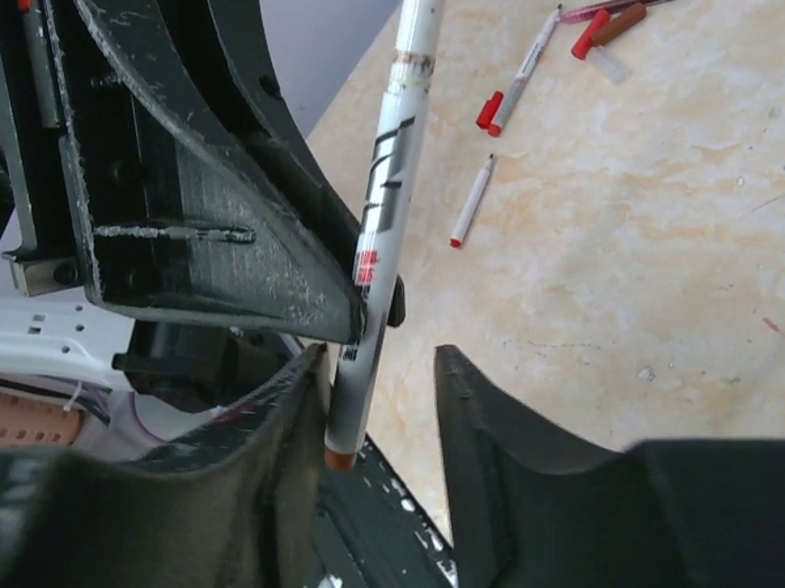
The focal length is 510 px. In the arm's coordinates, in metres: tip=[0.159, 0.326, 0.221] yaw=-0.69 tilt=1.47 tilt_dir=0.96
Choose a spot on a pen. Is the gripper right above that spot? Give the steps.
Pen: pixel (403, 114)
Where the gripper would land: (383, 361)
Gap right in the picture ~ 0.044 m
Gap up in the picture ~ 0.025 m
Picture right, in the arm's axes = (cos(yaw), sin(yaw)) = (cos(-0.69), sin(-0.69)) = (0.771, -0.637)
Picture up, in the arm's axes = (-sin(yaw), cos(yaw)) = (0.637, 0.771)
Move = gap right * picture right + gap up * picture up = 0.044 * (0.771, -0.637) + 0.025 * (0.637, 0.771) = (0.050, -0.009) m
Goal = tip + move = (0.159, 0.326) + (0.050, -0.009) = (0.209, 0.317) m
Distance to move = sqrt(0.050**2 + (-0.009)**2) = 0.051 m
Lined up (within 0.02 m)? 0.051 >= 0.02, so no
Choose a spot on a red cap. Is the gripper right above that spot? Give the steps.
Red cap: pixel (584, 45)
Where the gripper would land: (383, 361)
Gap right in the picture ~ 0.060 m
Gap up in the picture ~ 0.325 m
Picture right, in the arm's axes = (cos(yaw), sin(yaw)) = (cos(-0.69), sin(-0.69)) = (0.771, -0.637)
Picture up, in the arm's axes = (-sin(yaw), cos(yaw)) = (0.637, 0.771)
Move = gap right * picture right + gap up * picture up = 0.060 * (0.771, -0.637) + 0.325 * (0.637, 0.771) = (0.253, 0.212) m
Goal = tip + move = (0.159, 0.326) + (0.253, 0.212) = (0.412, 0.538) m
Distance to move = sqrt(0.253**2 + 0.212**2) = 0.330 m
Lined up (within 0.02 m)? 0.330 >= 0.02, so no
